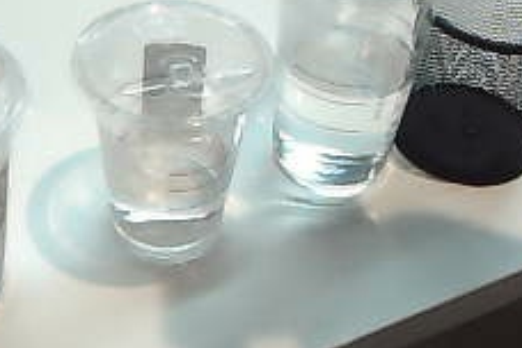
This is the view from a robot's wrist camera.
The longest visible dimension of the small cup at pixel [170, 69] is 5 inches.
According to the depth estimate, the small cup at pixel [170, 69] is 19 inches from the camera.
